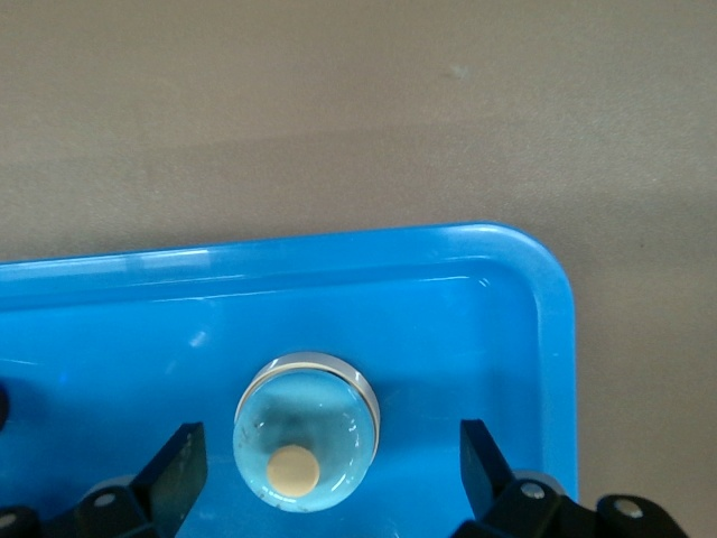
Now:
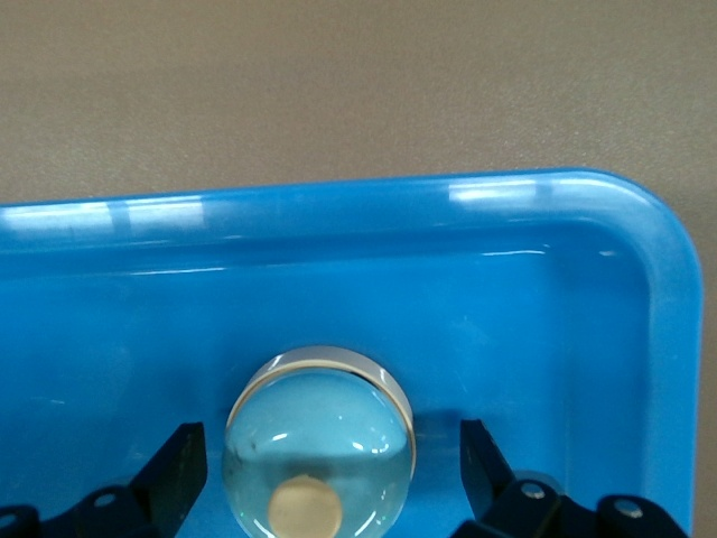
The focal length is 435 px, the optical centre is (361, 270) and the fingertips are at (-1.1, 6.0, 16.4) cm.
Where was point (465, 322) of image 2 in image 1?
[413, 331]
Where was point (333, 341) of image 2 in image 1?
[317, 347]
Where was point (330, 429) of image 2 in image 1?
[312, 413]
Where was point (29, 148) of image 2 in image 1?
[82, 207]
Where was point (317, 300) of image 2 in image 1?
[304, 317]
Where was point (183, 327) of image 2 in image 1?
[202, 340]
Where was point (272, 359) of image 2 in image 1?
[272, 361]
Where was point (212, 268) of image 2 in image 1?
[223, 295]
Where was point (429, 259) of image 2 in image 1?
[386, 285]
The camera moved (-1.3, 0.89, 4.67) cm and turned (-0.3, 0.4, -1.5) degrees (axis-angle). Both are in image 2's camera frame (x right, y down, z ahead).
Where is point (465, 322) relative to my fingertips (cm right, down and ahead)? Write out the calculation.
Same point in image 1: (413, 331)
Lens distortion: small
With the camera's turn undone = (413, 331) rotated by (0.3, -0.4, 1.5) degrees = (408, 330)
Parallax in x = 408 - 465 = -57 px
Pixels from centre = 408 - 361 = 47 px
Depth = (focal length × move right - pixels from centre × move ahead) / parallax = (435 × (-1.3) - 47 × 4.67) / (-57) = (-565.5 - 219.49) / (-57) = -784.99 / (-57) = 13.8 cm
Right of the camera = (x - centre x) × depth / focal length = (465 - 361) × 13.8 / 435 = 3.3 cm
Down from the camera = (y - centre y) × depth / focal length = (322 - 270) × 13.8 / 435 = 1.6 cm
Offset = (right, down, depth) - fingertips = (3.3, 1.6, 13.8) - (-1.1, 6.0, 16.4) = (4.4, -4.4, -2.6) cm
Between the fingers? no
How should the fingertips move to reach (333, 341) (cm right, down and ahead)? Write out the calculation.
Same point in image 1: (317, 347)
Lens distortion: small
With the camera's turn undone = (317, 347) rotated by (0.3, -0.4, 1.5) degrees = (312, 343)
Parallax in x = 312 - 333 = -21 px
Pixels from centre = 312 - 361 = -49 px
Depth = (focal length × move right - pixels from centre × move ahead) / parallax = (435 × (-1.3) - (-49) × 4.67) / (-21) = (-565.5 - (-228.83)) / (-21) = -336.67 / (-21) = 16.0 cm
Right of the camera = (x - centre x) × depth / focal length = (333 - 361) × 16.0 / 435 = -1.0 cm
Down from the camera = (y - centre y) × depth / focal length = (341 - 270) × 16.0 / 435 = 2.6 cm
Offset = (right, down, depth) - fingertips = (-1.0, 2.6, 16.0) - (-1.1, 6.0, 16.4) = (0.1, -3.4, -0.4) cm
Between the fingers? no
